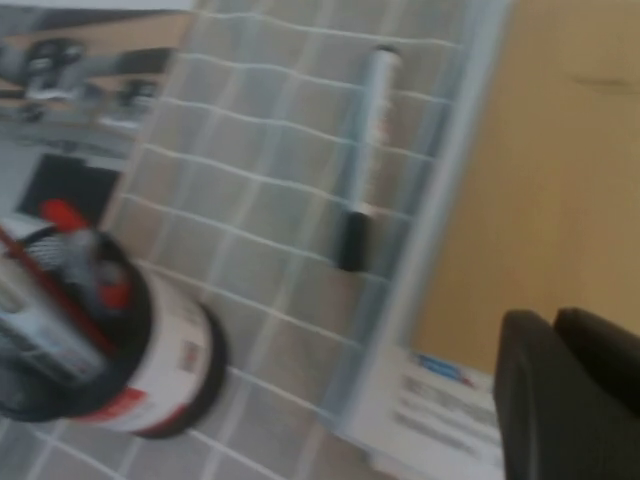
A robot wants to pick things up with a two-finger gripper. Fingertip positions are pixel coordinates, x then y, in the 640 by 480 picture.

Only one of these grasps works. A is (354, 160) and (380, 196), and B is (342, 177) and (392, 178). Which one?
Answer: B

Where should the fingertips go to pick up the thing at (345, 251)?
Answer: [[341, 152], [404, 153]]

